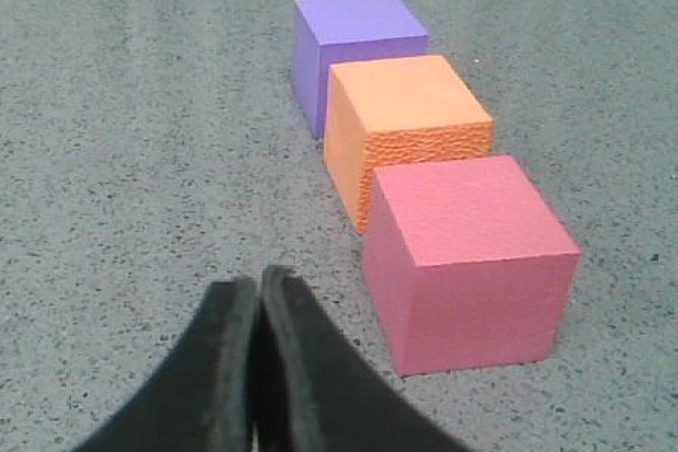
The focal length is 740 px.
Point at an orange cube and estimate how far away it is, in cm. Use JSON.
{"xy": [400, 110], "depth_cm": 33.5}
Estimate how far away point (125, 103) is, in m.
0.455
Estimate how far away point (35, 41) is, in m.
0.524
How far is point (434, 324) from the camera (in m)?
0.273
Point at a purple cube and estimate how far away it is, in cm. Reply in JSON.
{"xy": [369, 24], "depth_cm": 40.7}
